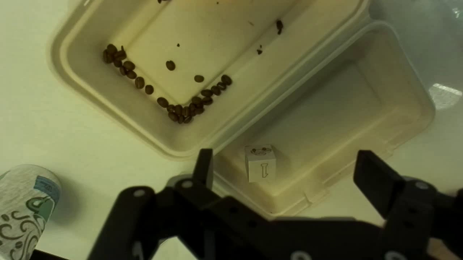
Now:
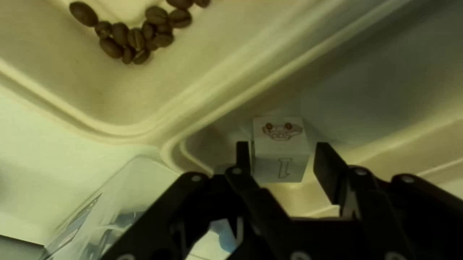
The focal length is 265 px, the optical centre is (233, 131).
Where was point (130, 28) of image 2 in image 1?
[183, 107]
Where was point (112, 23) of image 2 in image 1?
[174, 105]
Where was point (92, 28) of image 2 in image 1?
[165, 108]
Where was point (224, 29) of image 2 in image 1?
[228, 103]
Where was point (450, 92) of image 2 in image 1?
[343, 125]
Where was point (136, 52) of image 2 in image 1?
[185, 117]
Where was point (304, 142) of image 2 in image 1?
[272, 155]
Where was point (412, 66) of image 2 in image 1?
[318, 113]
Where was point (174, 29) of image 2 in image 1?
[204, 105]
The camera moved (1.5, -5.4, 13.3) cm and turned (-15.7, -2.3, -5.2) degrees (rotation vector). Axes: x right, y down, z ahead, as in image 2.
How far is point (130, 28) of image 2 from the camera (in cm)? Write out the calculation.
Match in image 1: (183, 107)
Lens distortion: small
With the camera's turn undone = (183, 107) rotated by (15.7, 2.3, 5.2) degrees = (197, 26)
Disparity in x = 197 - 130 = 67 px
Pixels from centre = 197 - 233 = -36 px
Depth = (focal length · move right - pixels from centre · move ahead) / disparity = (265 · 1.5 - (-36) · 13.3) / 67 = (397.5 - (-478.8)) / 67 = 876.3 / 67 = 13.1 cm
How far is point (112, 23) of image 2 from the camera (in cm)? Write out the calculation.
Match in image 1: (174, 105)
Lens distortion: small
With the camera's turn undone = (174, 105) rotated by (15.7, 2.3, 5.2) degrees = (188, 23)
Disparity in x = 188 - 112 = 76 px
Pixels from centre = 188 - 233 = -45 px
Depth = (focal length · move right - pixels from centre · move ahead) / disparity = (265 · 1.5 - (-45) · 13.3) / 76 = (397.5 - (-598.5)) / 76 = 996 / 76 = 13.1 cm
